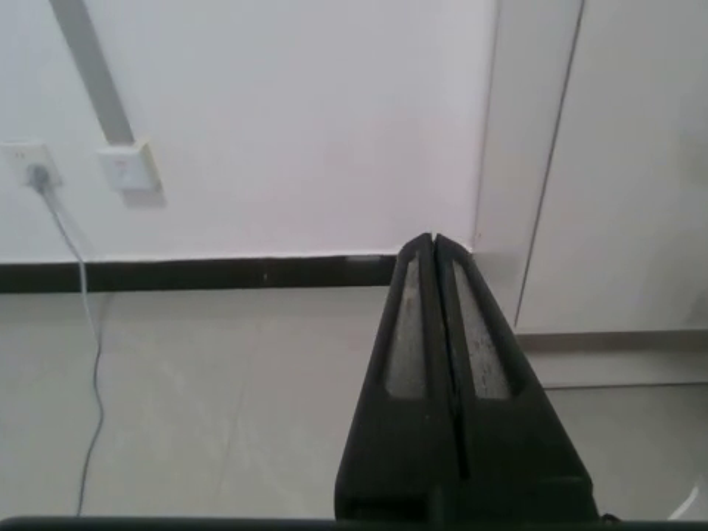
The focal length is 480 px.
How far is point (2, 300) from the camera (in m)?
0.78
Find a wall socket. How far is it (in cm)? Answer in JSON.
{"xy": [127, 167], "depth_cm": 65.1}
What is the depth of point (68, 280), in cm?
77.5
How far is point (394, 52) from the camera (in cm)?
60.1
